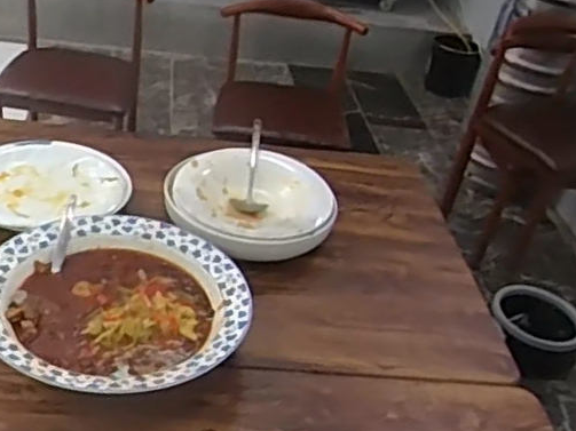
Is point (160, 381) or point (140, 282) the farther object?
point (140, 282)

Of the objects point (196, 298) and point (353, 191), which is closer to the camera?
point (196, 298)

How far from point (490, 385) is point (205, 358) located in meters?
0.443

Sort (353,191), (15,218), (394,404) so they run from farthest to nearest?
(353,191), (15,218), (394,404)

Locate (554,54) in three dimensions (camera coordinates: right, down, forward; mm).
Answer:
(903, -552, 2669)

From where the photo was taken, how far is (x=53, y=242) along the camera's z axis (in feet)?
3.754

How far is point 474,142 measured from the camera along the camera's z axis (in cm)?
274.7

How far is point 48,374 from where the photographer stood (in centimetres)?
90.1

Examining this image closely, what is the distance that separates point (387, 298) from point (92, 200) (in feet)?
1.773

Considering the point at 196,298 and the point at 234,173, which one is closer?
the point at 196,298

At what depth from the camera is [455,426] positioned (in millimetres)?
1059

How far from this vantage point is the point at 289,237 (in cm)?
127.6

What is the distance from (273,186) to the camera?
1.396m

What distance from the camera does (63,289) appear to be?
1.091 metres

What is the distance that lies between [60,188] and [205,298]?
0.386m

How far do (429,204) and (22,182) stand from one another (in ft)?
2.588

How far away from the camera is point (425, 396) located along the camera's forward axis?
1.106 metres

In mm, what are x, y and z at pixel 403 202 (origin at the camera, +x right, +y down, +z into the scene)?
(228, -26, 1542)

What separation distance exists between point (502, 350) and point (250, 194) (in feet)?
1.648

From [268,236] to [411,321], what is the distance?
27.1cm

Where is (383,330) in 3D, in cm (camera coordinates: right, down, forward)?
(15.0, 18.5, 124.5)

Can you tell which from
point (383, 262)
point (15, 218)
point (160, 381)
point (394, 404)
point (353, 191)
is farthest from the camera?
point (353, 191)

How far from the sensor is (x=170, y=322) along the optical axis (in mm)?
1055
